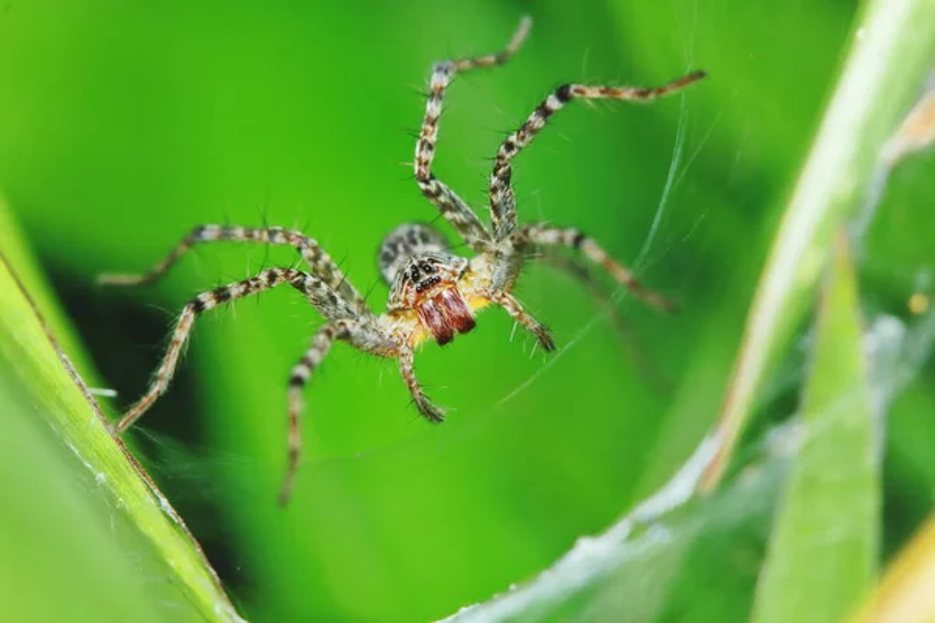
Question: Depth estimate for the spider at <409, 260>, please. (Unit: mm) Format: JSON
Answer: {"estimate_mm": 66}

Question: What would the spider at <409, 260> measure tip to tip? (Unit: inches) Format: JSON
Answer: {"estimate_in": 1.2}

